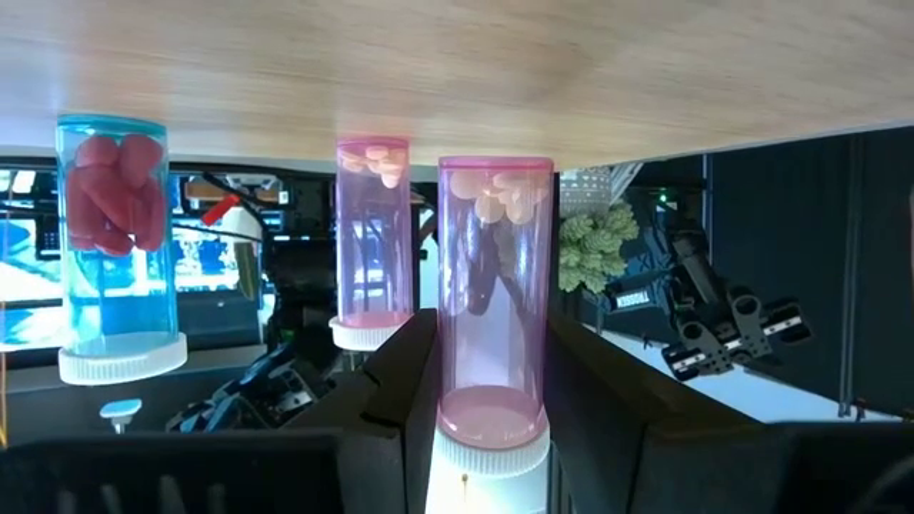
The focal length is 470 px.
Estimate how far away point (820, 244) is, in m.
2.161
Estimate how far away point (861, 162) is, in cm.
201.1
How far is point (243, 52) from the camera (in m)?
0.066
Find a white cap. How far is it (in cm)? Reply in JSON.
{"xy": [122, 366], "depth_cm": 10.8}
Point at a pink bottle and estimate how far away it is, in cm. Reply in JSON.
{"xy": [493, 187], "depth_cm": 8.6}
